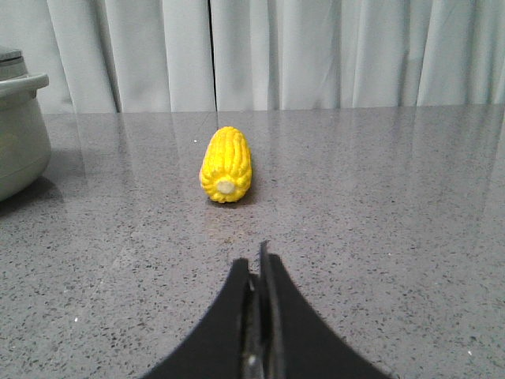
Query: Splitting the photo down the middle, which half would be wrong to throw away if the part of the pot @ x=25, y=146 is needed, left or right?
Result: Left
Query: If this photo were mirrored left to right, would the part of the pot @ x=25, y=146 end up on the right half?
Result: Yes
